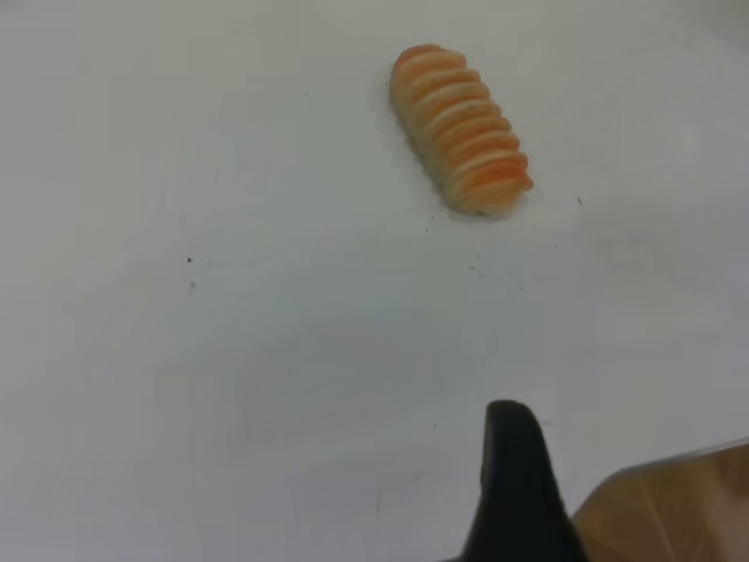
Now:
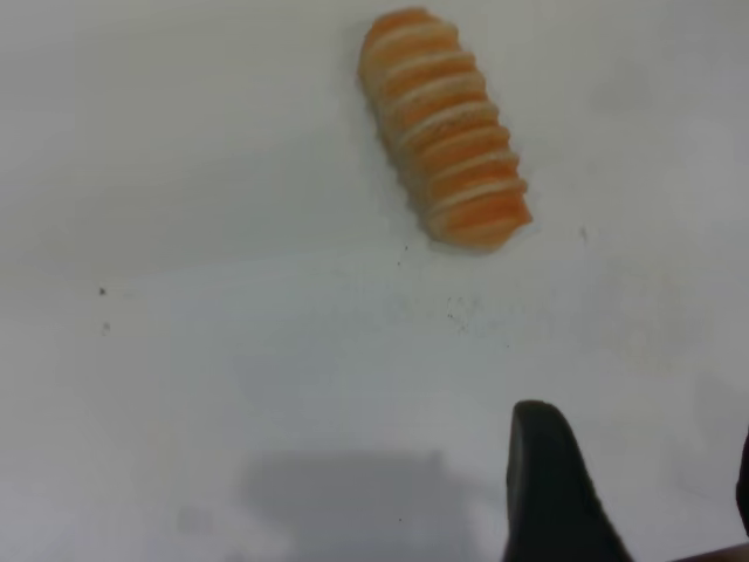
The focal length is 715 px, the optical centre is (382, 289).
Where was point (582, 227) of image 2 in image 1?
[578, 197]
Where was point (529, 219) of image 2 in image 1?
[530, 184]
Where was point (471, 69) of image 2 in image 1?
[476, 80]
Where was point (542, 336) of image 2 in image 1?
[549, 280]
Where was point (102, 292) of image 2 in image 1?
[190, 260]
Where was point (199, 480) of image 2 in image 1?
[264, 398]
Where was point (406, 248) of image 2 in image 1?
[431, 219]
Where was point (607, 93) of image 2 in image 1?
[591, 101]
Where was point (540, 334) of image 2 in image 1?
[547, 278]
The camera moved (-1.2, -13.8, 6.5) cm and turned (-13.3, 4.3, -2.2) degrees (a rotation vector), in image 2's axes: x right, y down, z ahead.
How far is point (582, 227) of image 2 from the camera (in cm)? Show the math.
Match in image 1: (578, 197)
Lens distortion: small
Without the rotation = (578, 197) rotated by (13.3, -4.3, 2.2) degrees = (537, 30)
Parallax in y = 30 − 227 = -197 px
Pixels from centre = 30 − 289 = -259 px
Depth = (focal length × move down − pixels from centre × move ahead) ÷ parallax = (715 × (-13.8) − (-259) × 6.5) ÷ (-197) = (-9867 − (-1683.5)) ÷ (-197) = -8183.5 ÷ (-197) = 41.5 cm
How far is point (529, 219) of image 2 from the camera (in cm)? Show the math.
Match in image 1: (530, 184)
Lens distortion: small
Without the rotation = (530, 184) rotated by (13.3, -4.3, 2.2) degrees = (489, 13)
Parallax in y = 13 − 219 = -206 px
Pixels from centre = 13 − 289 = -276 px
Depth = (focal length × move down − pixels from centre × move ahead) ÷ parallax = (715 × (-13.8) − (-276) × 6.5) ÷ (-206) = (-9867 − (-1794)) ÷ (-206) = -8073 ÷ (-206) = 39.2 cm
